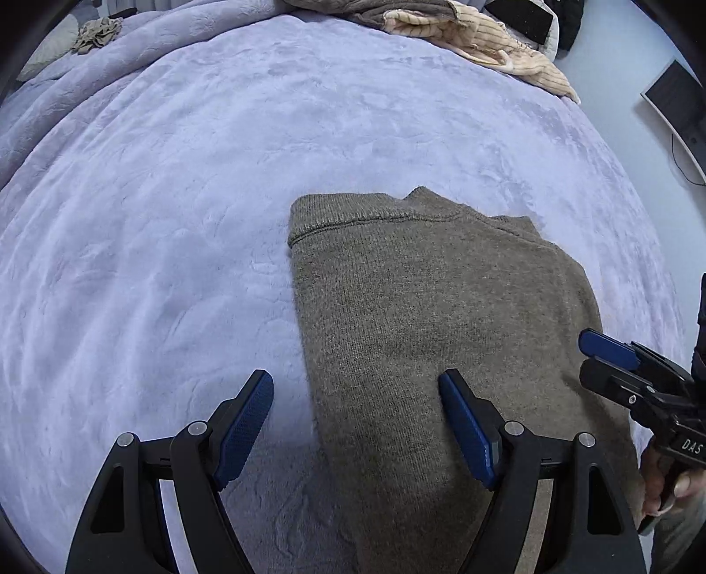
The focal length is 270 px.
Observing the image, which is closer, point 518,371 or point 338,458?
point 338,458

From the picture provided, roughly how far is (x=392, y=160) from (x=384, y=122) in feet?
0.17

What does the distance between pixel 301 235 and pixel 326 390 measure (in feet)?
0.25

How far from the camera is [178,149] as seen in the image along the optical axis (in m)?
0.16

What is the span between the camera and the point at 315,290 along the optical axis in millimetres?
126

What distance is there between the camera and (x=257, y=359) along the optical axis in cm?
12.2

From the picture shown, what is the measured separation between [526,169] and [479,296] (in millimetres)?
215

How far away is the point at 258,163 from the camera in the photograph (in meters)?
0.17

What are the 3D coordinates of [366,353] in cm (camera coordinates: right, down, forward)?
(0.5, 2.2, 11.3)

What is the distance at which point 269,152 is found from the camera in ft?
0.56

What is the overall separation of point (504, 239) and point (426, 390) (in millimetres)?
111

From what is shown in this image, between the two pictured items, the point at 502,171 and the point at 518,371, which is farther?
the point at 502,171

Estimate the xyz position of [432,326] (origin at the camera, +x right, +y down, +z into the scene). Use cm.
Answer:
(3.5, 1.2, 12.1)

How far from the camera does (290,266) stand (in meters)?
0.14

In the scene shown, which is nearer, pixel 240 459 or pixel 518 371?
pixel 240 459

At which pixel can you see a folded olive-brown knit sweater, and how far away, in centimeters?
(433,317), 12.2 centimeters

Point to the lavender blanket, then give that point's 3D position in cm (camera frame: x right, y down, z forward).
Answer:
[175,220], at (-11.2, -5.0, 13.8)

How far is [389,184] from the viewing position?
0.18 meters

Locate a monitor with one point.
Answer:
[680,101]

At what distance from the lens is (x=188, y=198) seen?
145mm
